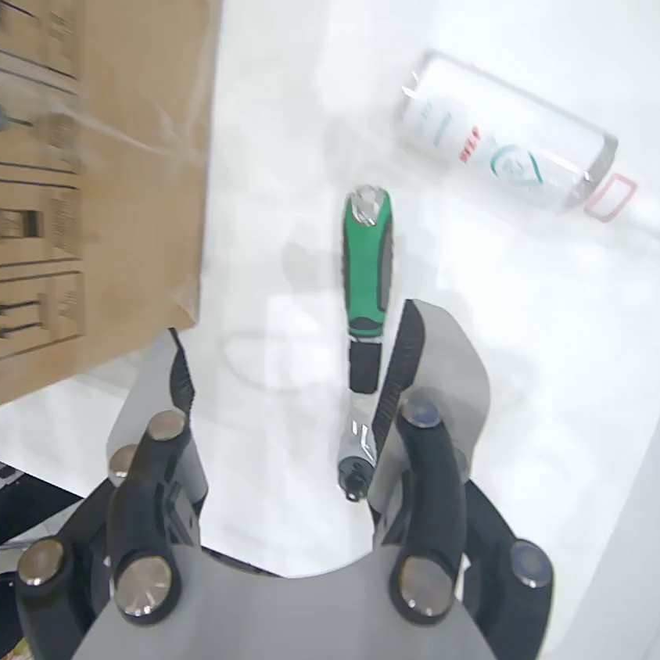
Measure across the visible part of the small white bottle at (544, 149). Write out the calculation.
Physical span ~ 4.2 cm
Opposite edges: (521, 197), (563, 110)
Apparent span = sqrt((563 - 521)**2 + (197 - 110)**2) = 97 px
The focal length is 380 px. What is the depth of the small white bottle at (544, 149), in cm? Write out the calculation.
Distance = focal length * physical span / apparent span = 380 * 4.2 / 97 = 16.5 cm
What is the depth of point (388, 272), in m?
0.214
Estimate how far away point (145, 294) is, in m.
0.222
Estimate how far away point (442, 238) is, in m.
0.217
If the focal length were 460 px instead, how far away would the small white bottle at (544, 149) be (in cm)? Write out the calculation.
Distance = focal length * physical span / apparent span = 460 * 4.2 / 97 = 19.9 cm
